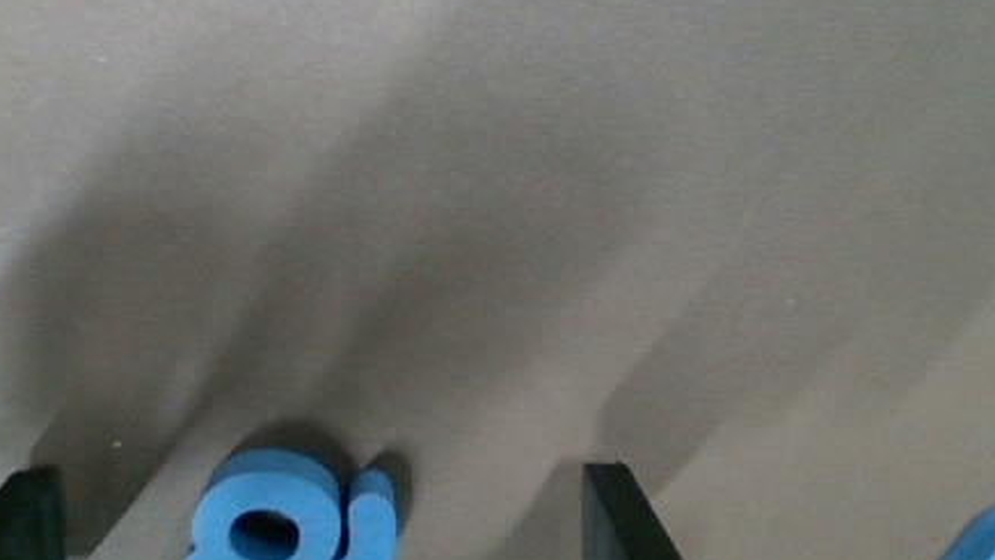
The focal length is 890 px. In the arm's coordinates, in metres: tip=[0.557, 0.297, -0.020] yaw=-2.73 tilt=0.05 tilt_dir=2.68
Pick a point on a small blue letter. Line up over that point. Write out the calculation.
Small blue letter: at (273, 547)
Where the gripper would land: (324, 478)
Offset right in the image ≈ -0.007 m
Offset up in the image ≈ -0.001 m
Image right, in the arm's axes = (cos(yaw), sin(yaw)) = (cos(-2.73), sin(-2.73)) = (-0.916, -0.400)
Image up, in the arm's axes = (-sin(yaw), cos(yaw)) = (0.400, -0.916)
Move = offset right · image right + offset up · image up = -0.007 · (-0.916, -0.400) + (-0.001) · (0.400, -0.916) = (0.006, 0.004) m
Goal = tip + move = (0.557, 0.297) + (0.006, 0.004) = (0.563, 0.301) m
Distance to move = √(0.006² + 0.004²) = 0.007 m
Lined up before moving (within 0.02 m)? 0.007 < 0.02, so yes
